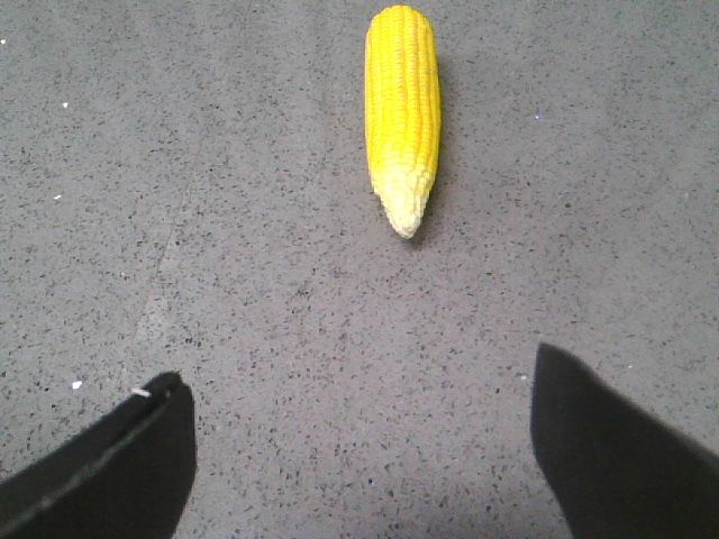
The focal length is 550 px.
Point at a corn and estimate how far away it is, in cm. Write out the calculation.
Pixel: (402, 109)
Edge pixels: (365, 121), (439, 121)
Apparent size = 439 - 365 = 74 px
True size ≈ 4.4 cm
Depth = focal length * true size / apparent size = 550 * 4.4 / 74 = 32.7 cm
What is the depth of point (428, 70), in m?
0.35
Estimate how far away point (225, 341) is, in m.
0.29
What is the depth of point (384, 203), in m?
0.31
